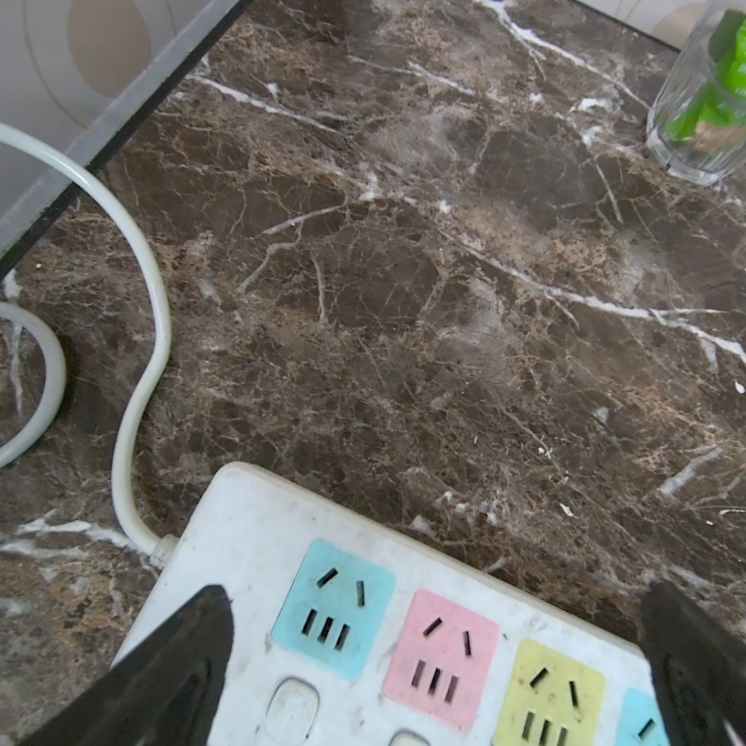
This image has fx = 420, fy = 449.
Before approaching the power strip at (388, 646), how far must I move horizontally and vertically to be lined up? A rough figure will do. 2 cm left and 6 cm down
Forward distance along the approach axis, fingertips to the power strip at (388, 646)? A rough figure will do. 3 cm
